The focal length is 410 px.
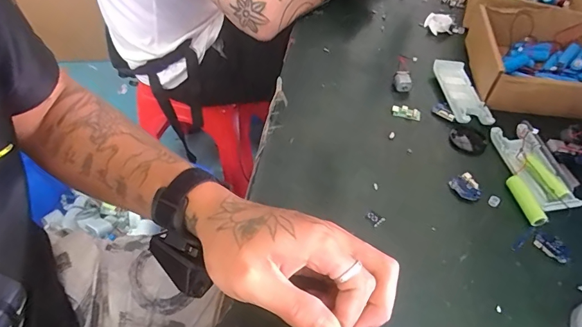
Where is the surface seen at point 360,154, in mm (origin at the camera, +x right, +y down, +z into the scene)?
(73, -9, 428)

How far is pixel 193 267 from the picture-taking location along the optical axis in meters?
0.320

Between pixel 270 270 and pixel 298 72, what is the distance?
0.300 metres

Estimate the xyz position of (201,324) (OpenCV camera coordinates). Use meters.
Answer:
(-0.108, 0.195, 0.490)

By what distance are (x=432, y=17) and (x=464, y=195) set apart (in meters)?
0.297

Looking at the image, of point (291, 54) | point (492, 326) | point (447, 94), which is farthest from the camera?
point (291, 54)

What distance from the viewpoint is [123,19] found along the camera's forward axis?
0.736 metres

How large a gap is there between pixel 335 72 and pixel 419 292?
0.938 feet

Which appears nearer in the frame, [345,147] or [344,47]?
[345,147]

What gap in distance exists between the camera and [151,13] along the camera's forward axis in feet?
2.369

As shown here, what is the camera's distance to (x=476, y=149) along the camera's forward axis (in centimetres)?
43.1

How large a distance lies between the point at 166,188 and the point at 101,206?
0.923m

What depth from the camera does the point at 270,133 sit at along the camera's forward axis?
1.435 feet

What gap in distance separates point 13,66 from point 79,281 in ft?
0.833

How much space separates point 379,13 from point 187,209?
1.427ft

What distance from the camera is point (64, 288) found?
444mm

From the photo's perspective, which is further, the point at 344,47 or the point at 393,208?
the point at 344,47

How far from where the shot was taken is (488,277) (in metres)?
0.337

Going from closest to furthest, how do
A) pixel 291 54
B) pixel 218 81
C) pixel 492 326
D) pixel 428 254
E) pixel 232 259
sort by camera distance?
pixel 232 259 < pixel 492 326 < pixel 428 254 < pixel 291 54 < pixel 218 81

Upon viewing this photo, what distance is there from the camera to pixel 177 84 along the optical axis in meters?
0.838

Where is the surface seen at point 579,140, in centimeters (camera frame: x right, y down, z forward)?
(29.7, -2.4, 41.7)

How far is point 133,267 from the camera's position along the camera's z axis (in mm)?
501

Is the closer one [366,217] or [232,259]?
[232,259]
